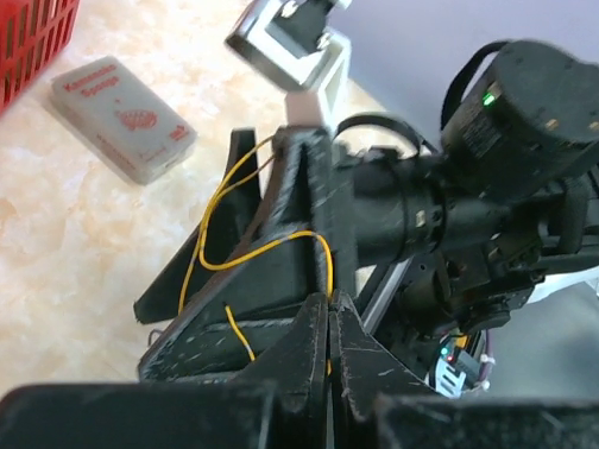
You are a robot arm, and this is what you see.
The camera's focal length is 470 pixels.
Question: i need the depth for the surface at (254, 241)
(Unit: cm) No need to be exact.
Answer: 18 cm or so.

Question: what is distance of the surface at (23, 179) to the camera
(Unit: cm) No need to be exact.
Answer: It's 38 cm away.

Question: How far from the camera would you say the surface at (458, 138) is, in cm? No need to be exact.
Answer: That's 21 cm.

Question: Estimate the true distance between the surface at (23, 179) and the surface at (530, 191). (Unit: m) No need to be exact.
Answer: My estimate is 0.37 m.

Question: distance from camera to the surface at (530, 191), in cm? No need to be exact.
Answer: 21 cm, roughly.

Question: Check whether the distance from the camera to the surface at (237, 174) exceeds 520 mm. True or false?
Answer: False.

